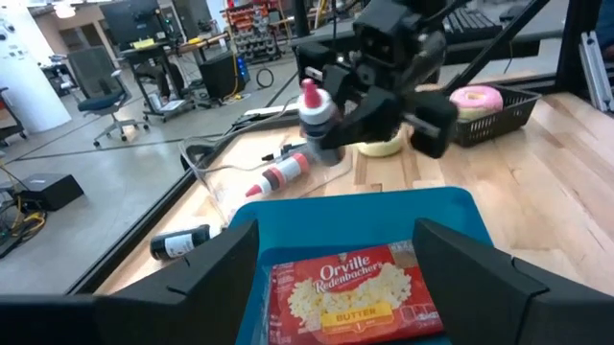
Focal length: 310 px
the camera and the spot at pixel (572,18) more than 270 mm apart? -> Yes
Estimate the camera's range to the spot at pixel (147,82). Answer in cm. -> Depth: 427.2 cm.
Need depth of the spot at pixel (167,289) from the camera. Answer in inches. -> Roughly 2.3 in.
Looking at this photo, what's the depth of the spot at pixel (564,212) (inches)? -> 13.6 in, roughly.
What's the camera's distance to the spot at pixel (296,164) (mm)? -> About 513 mm.
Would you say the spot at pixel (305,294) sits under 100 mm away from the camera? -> No
